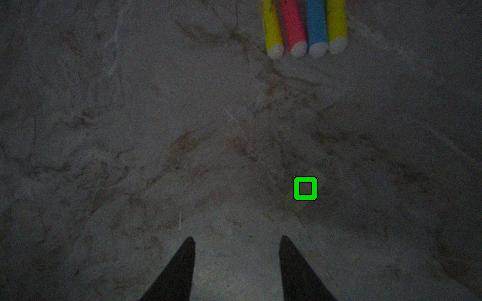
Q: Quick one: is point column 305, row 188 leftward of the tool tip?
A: No.
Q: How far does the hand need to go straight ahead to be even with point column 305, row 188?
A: 5.3 cm more.
